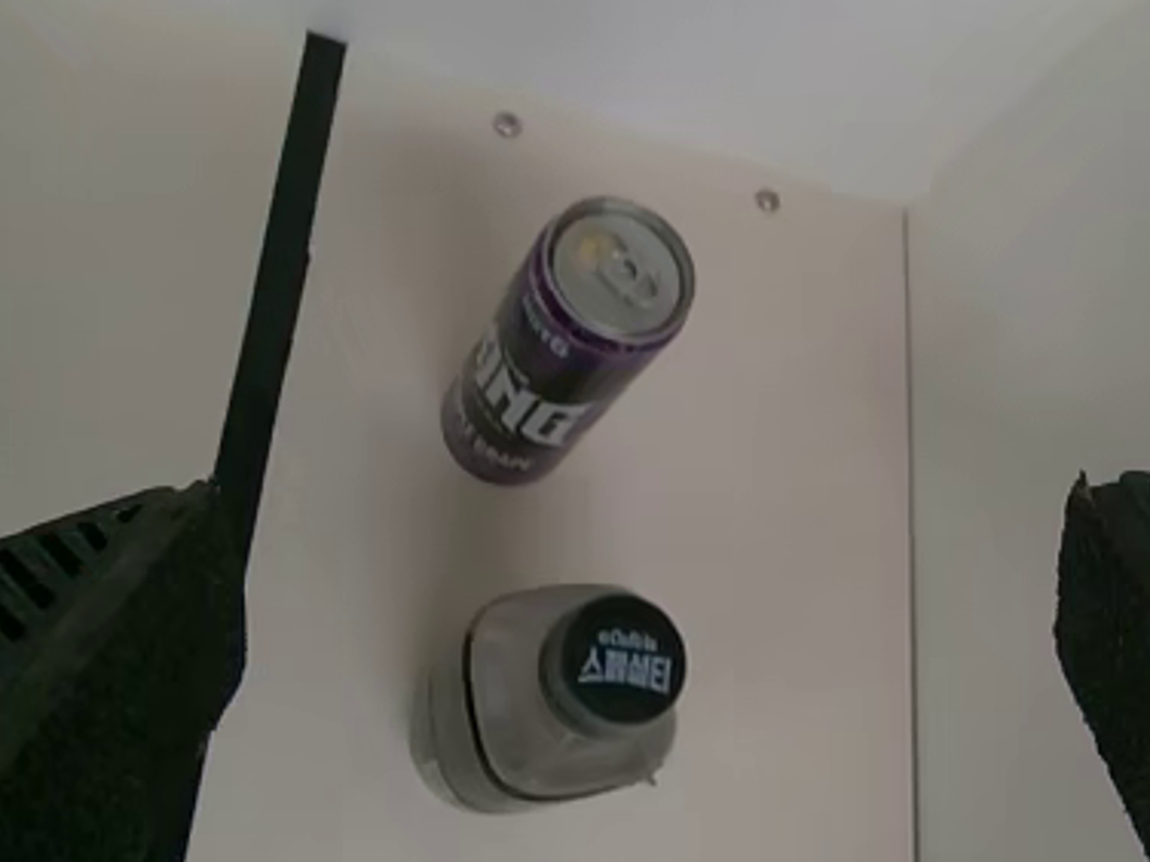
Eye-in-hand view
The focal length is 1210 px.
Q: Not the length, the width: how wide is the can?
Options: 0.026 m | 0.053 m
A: 0.053 m
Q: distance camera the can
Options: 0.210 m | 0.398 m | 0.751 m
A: 0.398 m
